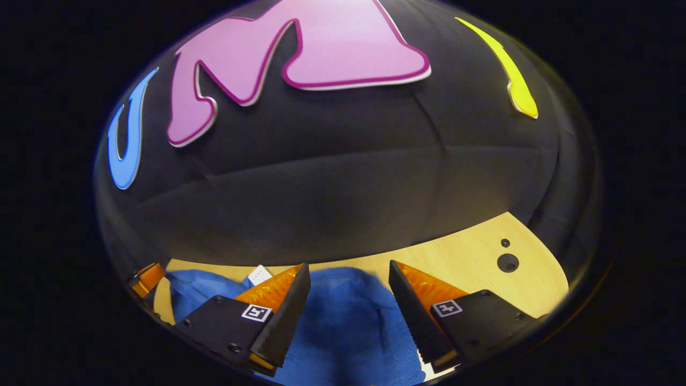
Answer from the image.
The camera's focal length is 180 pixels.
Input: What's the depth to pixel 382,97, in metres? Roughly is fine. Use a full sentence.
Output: Pixel 382,97 is at a depth of 0.15 metres.
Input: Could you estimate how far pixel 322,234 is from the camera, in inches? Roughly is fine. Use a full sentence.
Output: Pixel 322,234 is at a depth of 11 inches.
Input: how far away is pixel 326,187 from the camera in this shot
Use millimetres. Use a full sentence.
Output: From where the picture was taken, pixel 326,187 is about 218 millimetres away.
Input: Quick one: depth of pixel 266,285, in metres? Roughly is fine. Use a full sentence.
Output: The range from the camera to pixel 266,285 is 0.10 metres.
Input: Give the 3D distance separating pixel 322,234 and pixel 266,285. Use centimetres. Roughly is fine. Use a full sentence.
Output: The distance of pixel 322,234 from pixel 266,285 is about 17 centimetres.
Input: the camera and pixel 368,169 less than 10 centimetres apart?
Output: no
